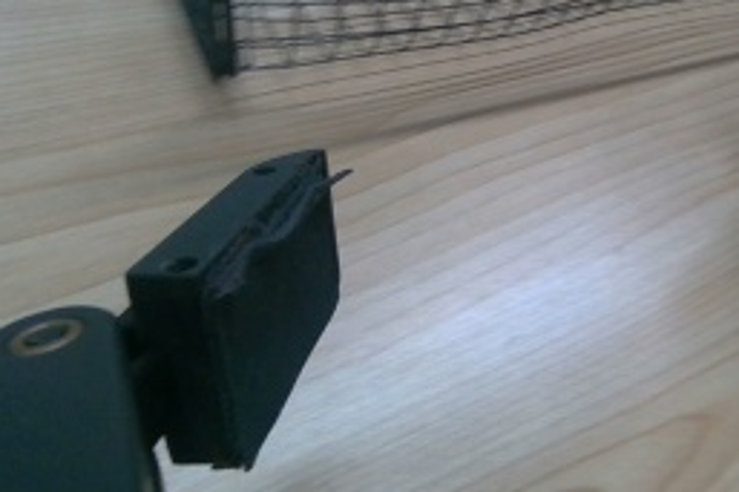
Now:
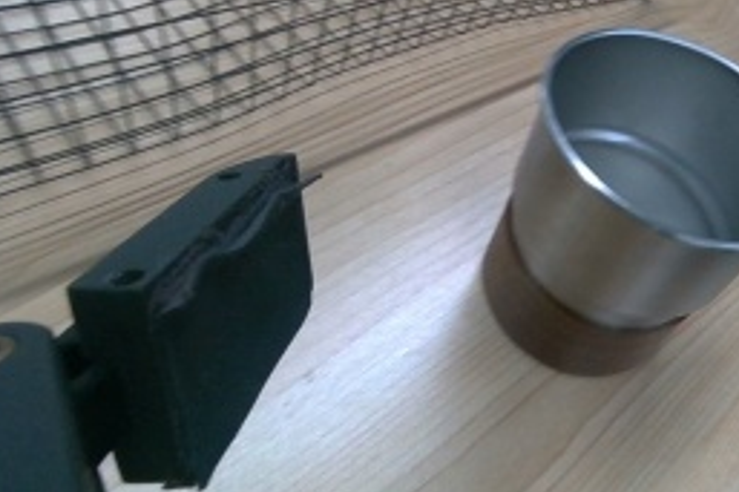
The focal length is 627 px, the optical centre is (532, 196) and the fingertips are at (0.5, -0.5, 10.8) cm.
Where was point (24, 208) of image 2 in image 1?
[384, 71]
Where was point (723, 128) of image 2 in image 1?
out of view
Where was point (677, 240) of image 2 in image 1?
out of view
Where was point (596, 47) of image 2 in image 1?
out of view
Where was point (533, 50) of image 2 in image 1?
out of view
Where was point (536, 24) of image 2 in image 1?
out of view
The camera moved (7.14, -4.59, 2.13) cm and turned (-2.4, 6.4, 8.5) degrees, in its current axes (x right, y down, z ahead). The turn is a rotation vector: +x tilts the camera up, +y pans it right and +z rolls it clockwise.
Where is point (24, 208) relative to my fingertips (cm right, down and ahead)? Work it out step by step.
Same point in image 1: (384, 71)
Lens distortion: small
With the camera's turn undone = (384, 71) rotated by (2.4, -6.4, -8.5) degrees = (286, 68)
Disparity in x = 286 - 24 = 262 px
Pixels from centre = 286 - 532 = -246 px
Depth = (focal length × move right - pixels from centre × move ahead) / disparity = (627 × 7.14 - (-246) × 2.13) / 262 = (4476.78 - (-523.98)) / 262 = 5000.76 / 262 = 19.1 cm
Right of the camera ≈ -15.7 cm
Down from the camera ≈ 0.4 cm
Offset = (right, down, depth) - fingertips = (-15.7, 0.4, 19.1) - (0.5, -0.5, 10.8) = (-16.2, 0.9, 8.3) cm
Would closing now pinch that exact spot? no
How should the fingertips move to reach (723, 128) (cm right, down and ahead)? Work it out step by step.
Same point in image 1: out of view, so can't triangulate
Estimated depth ≈ 19.8 cm
Right of the camera = (x - centre x) × depth / focal length = (723 - 532) × 19.8 / 627 = 6.0 cm
Down from the camera = (y - centre y) × depth / focal length = (128 - 196) × 19.8 / 627 = -2.1 cm
Offset = (right, down, depth) - fingertips = (6.0, -2.1, 19.8) - (0.5, -0.5, 10.8) = (5.5, -1.6, 9.0) cm
Would closing now pinch that exact spot? no
